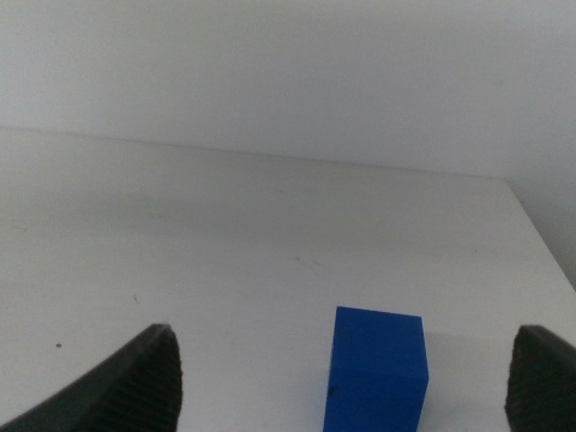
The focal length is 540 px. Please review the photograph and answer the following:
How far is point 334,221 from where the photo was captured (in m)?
0.513

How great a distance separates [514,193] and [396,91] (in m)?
0.195

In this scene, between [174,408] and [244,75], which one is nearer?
[174,408]

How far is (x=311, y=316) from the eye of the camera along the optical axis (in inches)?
14.92

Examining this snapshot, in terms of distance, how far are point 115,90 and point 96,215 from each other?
0.207 m

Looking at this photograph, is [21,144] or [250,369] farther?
[21,144]

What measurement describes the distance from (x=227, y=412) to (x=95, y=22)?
477 millimetres

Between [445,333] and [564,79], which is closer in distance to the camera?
[445,333]

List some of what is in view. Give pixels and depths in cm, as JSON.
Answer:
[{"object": "blue cube", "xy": [378, 365], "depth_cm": 26.5}]

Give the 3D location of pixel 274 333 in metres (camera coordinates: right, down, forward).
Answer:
(-0.009, 0.078, 0.360)

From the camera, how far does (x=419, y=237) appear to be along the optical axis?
493mm

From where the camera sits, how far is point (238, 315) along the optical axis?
0.376 meters

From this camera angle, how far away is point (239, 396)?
308 millimetres

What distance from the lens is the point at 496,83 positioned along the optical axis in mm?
593

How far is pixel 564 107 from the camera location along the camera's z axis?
59.9 centimetres

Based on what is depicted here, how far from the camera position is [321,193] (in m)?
0.567

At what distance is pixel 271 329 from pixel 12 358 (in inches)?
6.11

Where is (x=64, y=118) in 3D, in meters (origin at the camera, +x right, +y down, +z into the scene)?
(-0.266, -0.116, 0.661)
